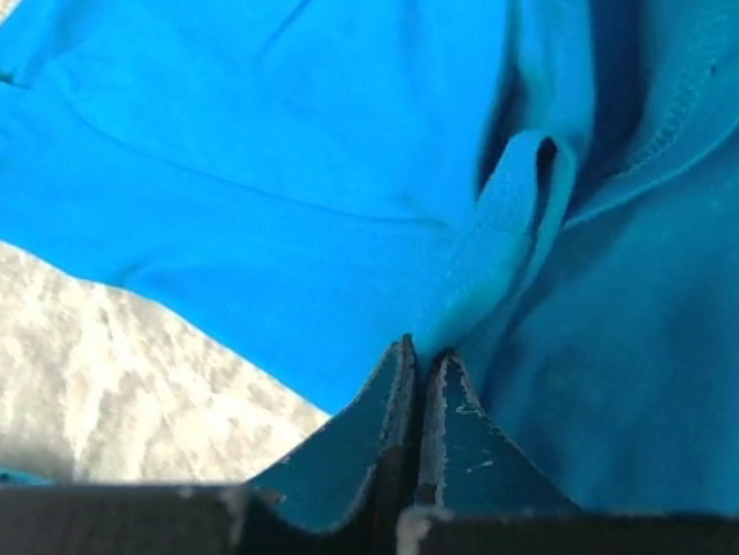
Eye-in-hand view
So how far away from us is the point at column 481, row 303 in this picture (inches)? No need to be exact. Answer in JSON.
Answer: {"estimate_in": 5}
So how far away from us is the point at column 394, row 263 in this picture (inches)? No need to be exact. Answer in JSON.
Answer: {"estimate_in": 8}
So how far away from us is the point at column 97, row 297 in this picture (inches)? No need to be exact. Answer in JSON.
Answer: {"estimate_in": 11}
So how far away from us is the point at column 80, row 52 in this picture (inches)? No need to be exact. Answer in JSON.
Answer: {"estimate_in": 11}
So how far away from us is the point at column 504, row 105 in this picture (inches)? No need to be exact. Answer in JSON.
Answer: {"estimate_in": 7}
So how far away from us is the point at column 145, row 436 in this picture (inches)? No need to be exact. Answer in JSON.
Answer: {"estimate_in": 11}
